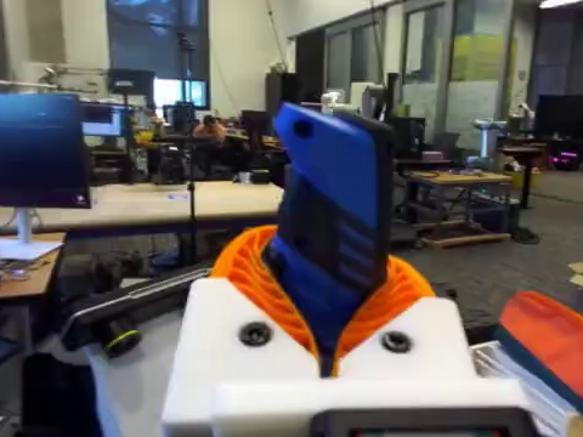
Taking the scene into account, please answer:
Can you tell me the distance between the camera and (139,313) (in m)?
0.27

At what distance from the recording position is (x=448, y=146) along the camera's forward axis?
3553 mm

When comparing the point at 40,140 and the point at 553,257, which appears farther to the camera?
the point at 553,257

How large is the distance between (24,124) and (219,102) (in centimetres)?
414.1

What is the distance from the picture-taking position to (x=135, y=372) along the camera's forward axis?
0.27 m

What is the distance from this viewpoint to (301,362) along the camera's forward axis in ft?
0.36

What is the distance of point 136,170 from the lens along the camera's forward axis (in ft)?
11.20

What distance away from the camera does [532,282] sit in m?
3.24

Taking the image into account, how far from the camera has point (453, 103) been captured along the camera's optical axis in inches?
149.10

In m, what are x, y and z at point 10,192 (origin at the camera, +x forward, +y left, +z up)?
(1.452, 0.881, 0.083)

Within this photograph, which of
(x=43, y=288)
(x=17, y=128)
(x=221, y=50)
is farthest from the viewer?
(x=221, y=50)

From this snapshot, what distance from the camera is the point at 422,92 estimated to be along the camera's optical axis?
398.0 cm

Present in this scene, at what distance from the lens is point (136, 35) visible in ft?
17.16

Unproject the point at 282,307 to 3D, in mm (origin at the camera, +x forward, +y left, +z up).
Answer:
(133, 3, -27)

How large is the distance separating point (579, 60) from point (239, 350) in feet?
18.86

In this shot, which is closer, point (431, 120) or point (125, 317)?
point (125, 317)

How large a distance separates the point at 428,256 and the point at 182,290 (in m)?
3.70

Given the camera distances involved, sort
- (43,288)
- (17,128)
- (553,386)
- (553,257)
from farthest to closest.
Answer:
(553,257) → (17,128) → (43,288) → (553,386)

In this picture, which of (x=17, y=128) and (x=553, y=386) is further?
(x=17, y=128)

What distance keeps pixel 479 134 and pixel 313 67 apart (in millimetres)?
2351

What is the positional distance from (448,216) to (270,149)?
199.8 cm

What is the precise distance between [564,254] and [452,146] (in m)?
1.49

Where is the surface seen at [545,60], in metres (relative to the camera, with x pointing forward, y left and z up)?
(4.800, -2.859, 1.785)
